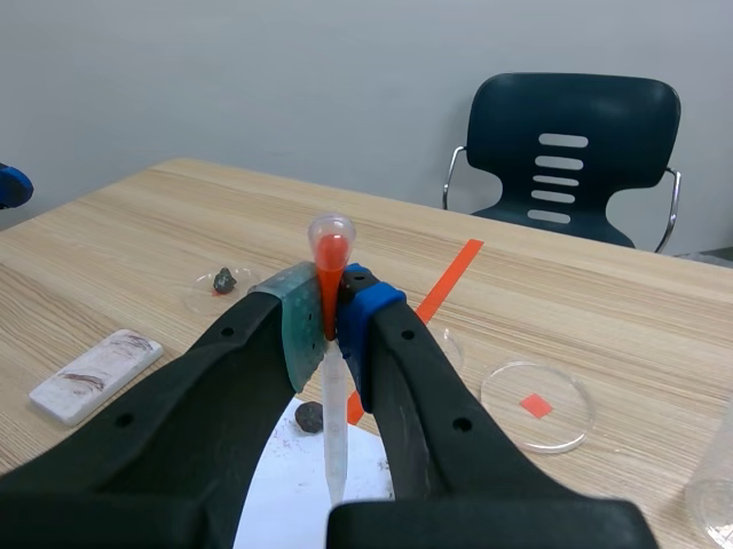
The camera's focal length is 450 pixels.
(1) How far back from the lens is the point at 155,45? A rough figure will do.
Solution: 99cm
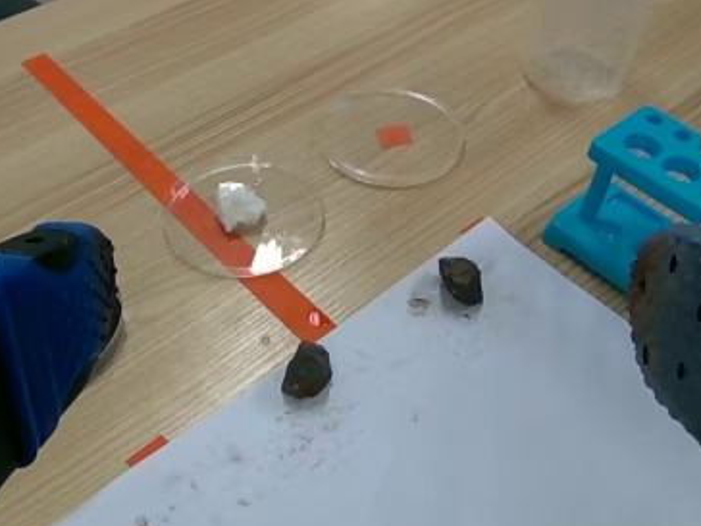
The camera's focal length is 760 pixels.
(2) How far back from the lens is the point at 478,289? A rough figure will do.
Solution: 40cm
